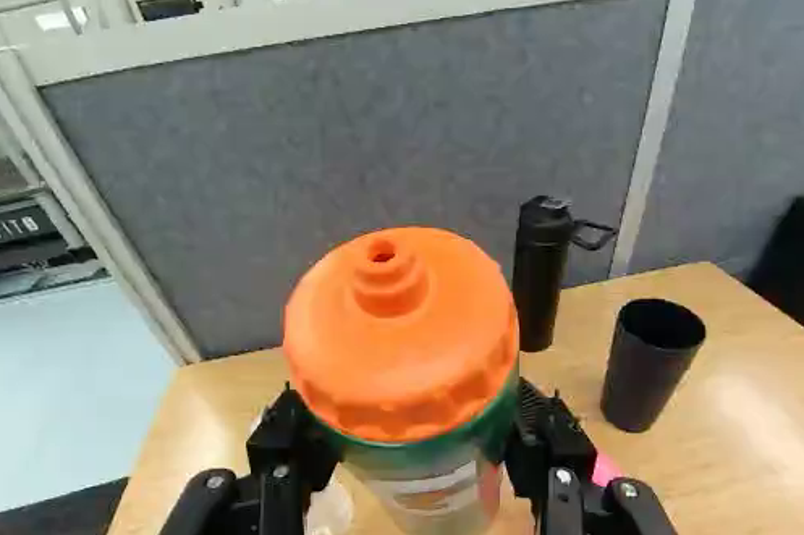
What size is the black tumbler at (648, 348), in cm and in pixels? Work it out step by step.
Physical size ≈ 17.1 cm
Endpoints: (608, 419), (674, 304)
Size in pixels = √((674 - 608)² + (419 - 304)²) = 133 px
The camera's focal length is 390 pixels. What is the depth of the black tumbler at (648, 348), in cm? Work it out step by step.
Depth = focal length · physical size / size in pixels = 390 · 17.1 / 133 = 50.1 cm
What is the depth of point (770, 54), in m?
0.58
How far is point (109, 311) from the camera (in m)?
2.05
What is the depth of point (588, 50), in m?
0.54
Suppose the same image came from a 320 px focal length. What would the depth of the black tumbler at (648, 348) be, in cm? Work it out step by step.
Depth = focal length · physical size / size in pixels = 320 · 17.1 / 133 = 41.1 cm
